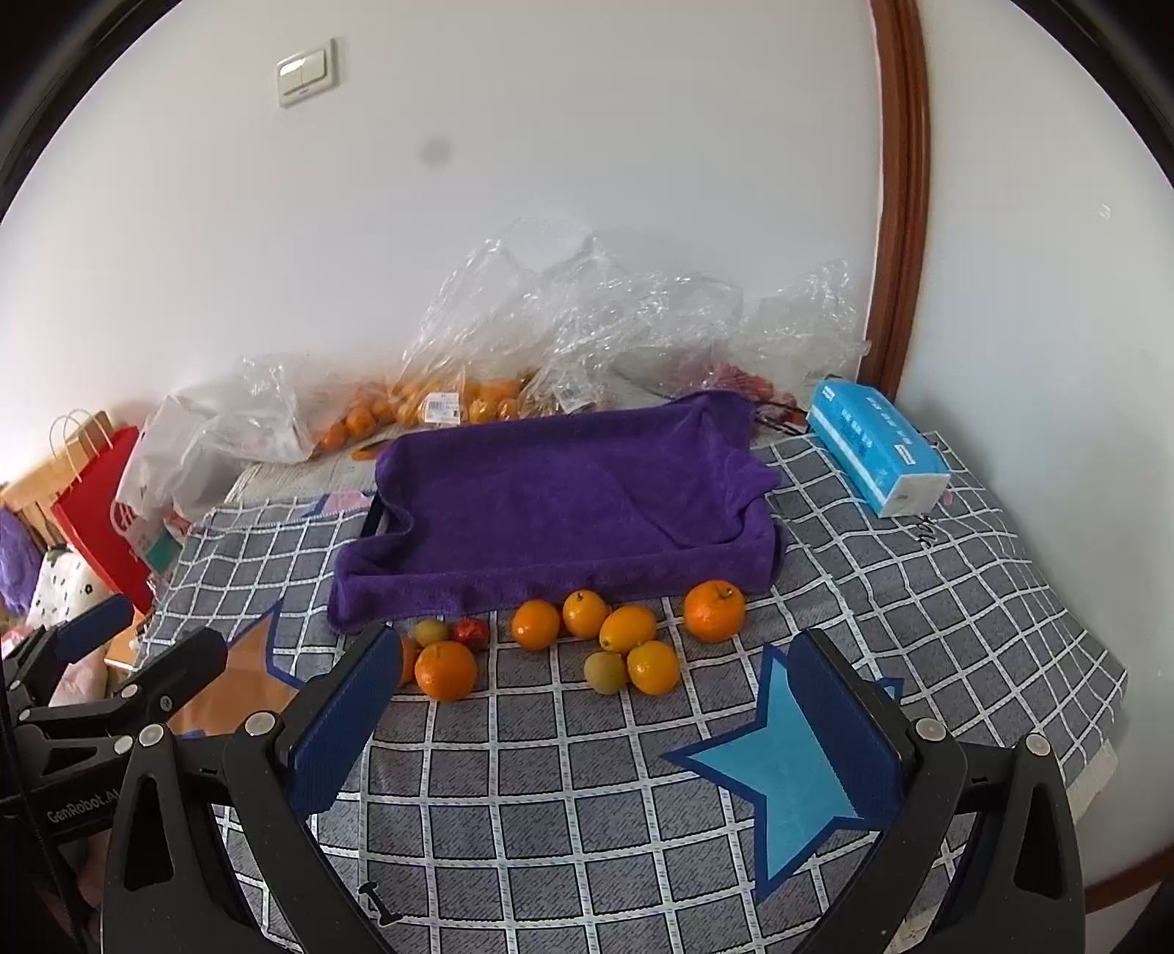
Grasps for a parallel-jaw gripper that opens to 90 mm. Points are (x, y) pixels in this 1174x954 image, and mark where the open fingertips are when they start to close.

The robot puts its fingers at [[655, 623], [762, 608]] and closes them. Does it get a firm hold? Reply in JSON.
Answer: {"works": true}

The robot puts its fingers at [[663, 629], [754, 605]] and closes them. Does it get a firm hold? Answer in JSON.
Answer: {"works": true}

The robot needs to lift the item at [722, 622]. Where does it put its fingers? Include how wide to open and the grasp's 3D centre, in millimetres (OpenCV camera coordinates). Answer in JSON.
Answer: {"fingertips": [[667, 611], [754, 632]], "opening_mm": 63, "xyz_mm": [79, 84, 296]}

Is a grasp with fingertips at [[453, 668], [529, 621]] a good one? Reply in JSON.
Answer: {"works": false, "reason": "finger_hits_object"}

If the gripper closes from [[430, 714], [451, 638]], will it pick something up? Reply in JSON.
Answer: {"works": true}

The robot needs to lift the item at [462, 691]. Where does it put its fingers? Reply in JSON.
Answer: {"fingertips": [[412, 701], [489, 652]]}

